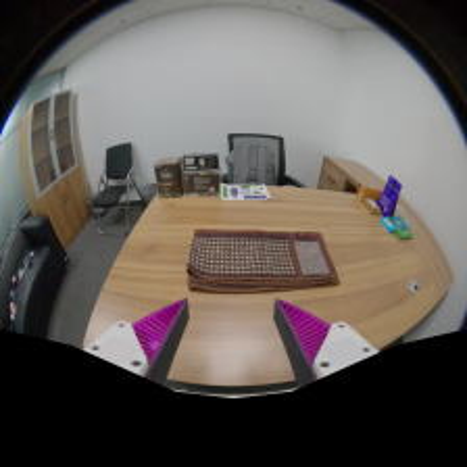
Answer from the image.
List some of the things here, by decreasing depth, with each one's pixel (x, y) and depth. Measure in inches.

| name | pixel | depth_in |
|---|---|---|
| black mesh office chair | [119, 161] | 60.6 |
| wooden cabinet | [332, 176] | 50.3 |
| black mesh office chair | [253, 157] | 43.1 |
| gray backpack | [253, 161] | 43.1 |
| brown cardboard box | [169, 184] | 25.8 |
| brown cardboard box | [201, 171] | 25.0 |
| blue packet | [384, 222] | 22.9 |
| brown checkered folded mat | [217, 261] | 16.6 |

